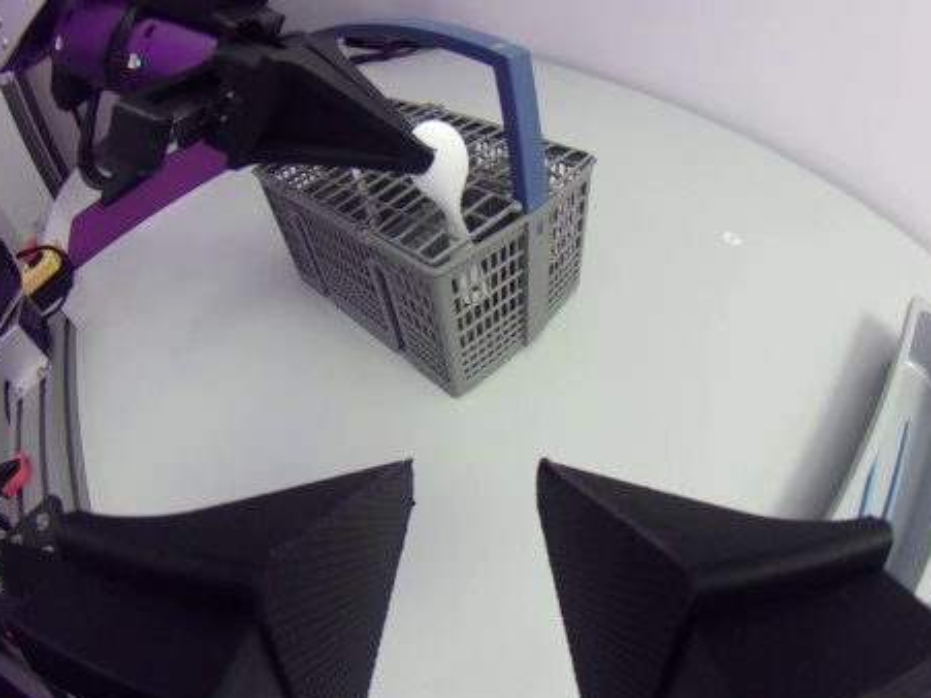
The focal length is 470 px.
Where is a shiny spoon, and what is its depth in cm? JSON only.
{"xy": [440, 160], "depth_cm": 19.3}
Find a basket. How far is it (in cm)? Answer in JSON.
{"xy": [461, 290], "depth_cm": 24.7}
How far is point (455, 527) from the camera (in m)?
0.26
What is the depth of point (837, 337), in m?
0.32
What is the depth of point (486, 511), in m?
0.27
